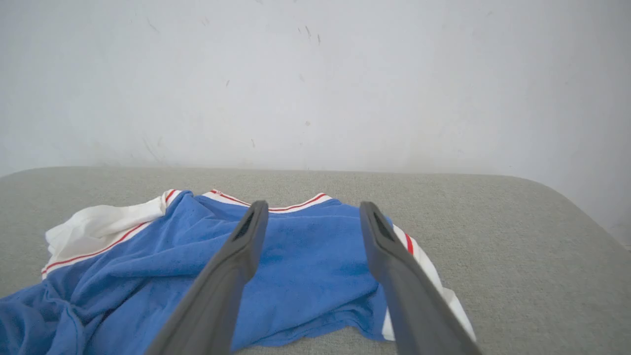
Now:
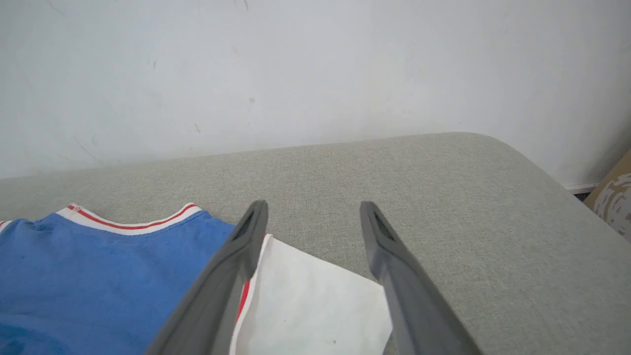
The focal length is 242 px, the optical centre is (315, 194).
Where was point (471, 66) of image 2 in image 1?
[528, 113]
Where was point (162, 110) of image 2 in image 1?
[225, 123]
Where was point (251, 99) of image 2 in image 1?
[308, 123]
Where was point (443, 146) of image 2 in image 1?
[496, 189]
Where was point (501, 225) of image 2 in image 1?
[561, 278]
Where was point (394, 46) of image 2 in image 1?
[453, 88]
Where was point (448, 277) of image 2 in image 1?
[507, 325]
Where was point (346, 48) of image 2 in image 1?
[406, 85]
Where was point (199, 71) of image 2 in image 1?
[266, 93]
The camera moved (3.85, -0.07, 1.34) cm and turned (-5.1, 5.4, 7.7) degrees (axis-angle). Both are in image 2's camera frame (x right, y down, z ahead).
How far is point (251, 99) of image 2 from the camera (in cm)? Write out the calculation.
Same point in image 1: (308, 123)
Lens distortion: small
Without the rotation = (308, 123) rotated by (5.1, -5.4, -7.7) degrees = (273, 101)
Disparity in x = 273 - 251 = 22 px
Pixels from centre = 273 - 315 = -42 px
Depth = (focal length * move right - pixels from centre * move ahead) / disparity = (242 * 3.85 - (-42) * 1.34) / 22 = (931.7 - (-56.28)) / 22 = 987.98 / 22 = 44.9 cm
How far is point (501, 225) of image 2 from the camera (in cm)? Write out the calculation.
Same point in image 1: (561, 278)
Lens distortion: too large to triangulate
Depth ≈ 23.8 cm
